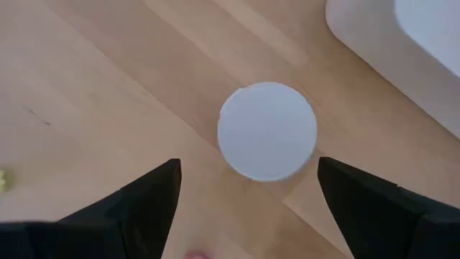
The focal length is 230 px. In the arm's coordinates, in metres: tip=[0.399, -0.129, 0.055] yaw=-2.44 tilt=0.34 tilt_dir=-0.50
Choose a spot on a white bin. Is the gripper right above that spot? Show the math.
White bin: pixel (402, 50)
Going straight down, the gripper lands at: (250, 168)
Gap right in the image ≈ 0.076 m
Gap up in the image ≈ 0.059 m
Image right, in the arm's axes = (cos(yaw), sin(yaw)) = (cos(-2.44), sin(-2.44)) = (-0.764, -0.645)
Image up, in the arm's axes = (-sin(yaw), cos(yaw)) = (0.645, -0.764)
Move = gap right × image right + gap up × image up = 0.076 × (-0.764, -0.645) + 0.059 × (0.645, -0.764) = (-0.020, -0.094) m
Target = tip + move = (0.399, -0.129) + (-0.020, -0.094) = (0.379, -0.223) m
Distance to move = √((-0.020)² + (-0.094)²) = 0.096 m
Lined up (within 0.02 m)? 0.096 ≥ 0.02, so no
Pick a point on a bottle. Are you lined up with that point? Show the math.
Bottle: pixel (266, 129)
Going straight down, the gripper lands at: (250, 168)
Gap right in the image ≈ 0.007 m
Gap up in the image ≈ 0.019 m
Image right, in the arm's axes = (cos(yaw), sin(yaw)) = (cos(-2.44), sin(-2.44)) = (-0.764, -0.645)
Image up, in the arm's axes = (-sin(yaw), cos(yaw)) = (0.645, -0.764)
Move = gap right × image right + gap up × image up = 0.007 × (-0.764, -0.645) + 0.019 × (0.645, -0.764) = (0.007, -0.019) m
Target = tip + move = (0.399, -0.129) + (0.007, -0.019) = (0.406, -0.148) m
Distance to move = √(0.007² + (-0.019)²) = 0.02025 m
Lined up (within 0.02 m)? 0.02025 ≥ 0.02, so no
